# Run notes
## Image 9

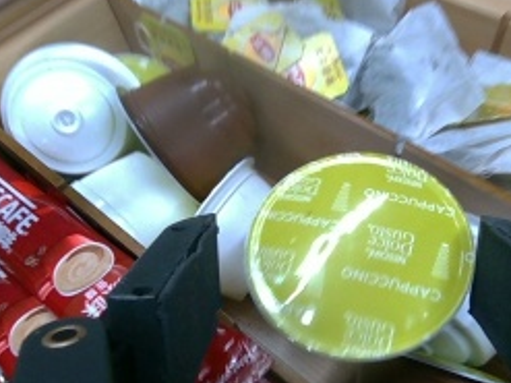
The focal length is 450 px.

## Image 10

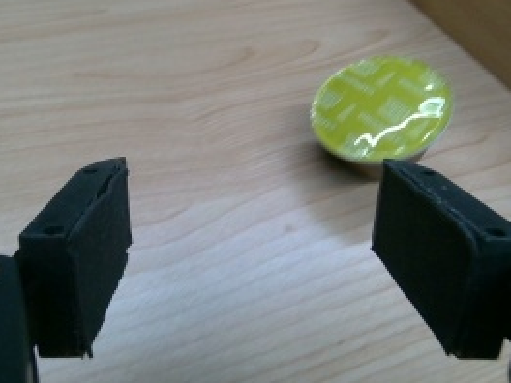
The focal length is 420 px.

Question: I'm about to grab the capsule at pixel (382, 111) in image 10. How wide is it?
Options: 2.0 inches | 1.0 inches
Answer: 2.0 inches

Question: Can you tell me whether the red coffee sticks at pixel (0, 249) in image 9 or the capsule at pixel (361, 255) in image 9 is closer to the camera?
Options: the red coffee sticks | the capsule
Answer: the capsule

